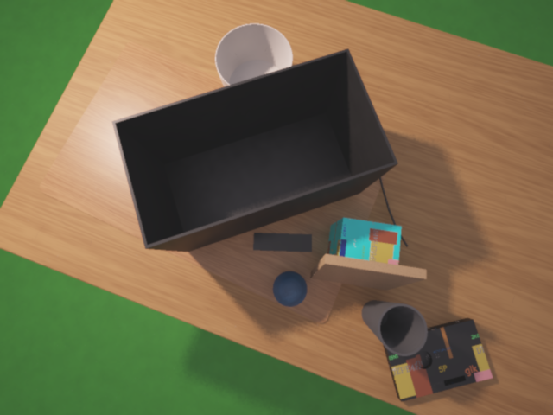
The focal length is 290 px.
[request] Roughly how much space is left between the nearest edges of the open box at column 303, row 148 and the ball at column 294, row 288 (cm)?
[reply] 8.7 centimeters.
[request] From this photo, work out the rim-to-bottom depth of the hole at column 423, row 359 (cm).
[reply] 0.8 centimeters.
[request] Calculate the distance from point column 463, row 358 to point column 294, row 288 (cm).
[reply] 30.4 centimeters.
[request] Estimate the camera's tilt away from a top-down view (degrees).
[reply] 10°.
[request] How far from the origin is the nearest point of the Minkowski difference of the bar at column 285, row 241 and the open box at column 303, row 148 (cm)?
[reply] 0.5 centimeters.
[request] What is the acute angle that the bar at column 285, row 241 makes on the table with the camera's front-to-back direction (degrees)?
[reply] 89°.
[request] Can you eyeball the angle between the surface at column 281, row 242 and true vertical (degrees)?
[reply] 90°.
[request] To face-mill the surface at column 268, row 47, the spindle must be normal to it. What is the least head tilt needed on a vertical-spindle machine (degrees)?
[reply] 83°.
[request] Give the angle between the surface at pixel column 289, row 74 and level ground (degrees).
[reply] 90°.
